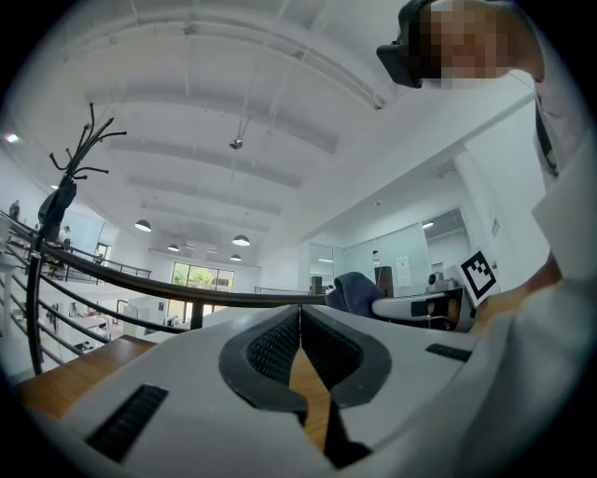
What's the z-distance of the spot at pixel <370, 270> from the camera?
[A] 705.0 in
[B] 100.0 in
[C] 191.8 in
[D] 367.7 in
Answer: [C]
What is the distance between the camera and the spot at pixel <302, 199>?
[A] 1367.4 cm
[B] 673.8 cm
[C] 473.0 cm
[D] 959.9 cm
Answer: [C]
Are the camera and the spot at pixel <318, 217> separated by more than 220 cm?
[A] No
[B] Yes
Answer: [B]
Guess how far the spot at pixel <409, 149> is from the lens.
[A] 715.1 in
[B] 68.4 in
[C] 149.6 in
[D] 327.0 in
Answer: [B]
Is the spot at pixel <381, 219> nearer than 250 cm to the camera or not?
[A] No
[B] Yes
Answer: [A]
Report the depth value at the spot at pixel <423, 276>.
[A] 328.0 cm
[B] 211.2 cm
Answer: [A]
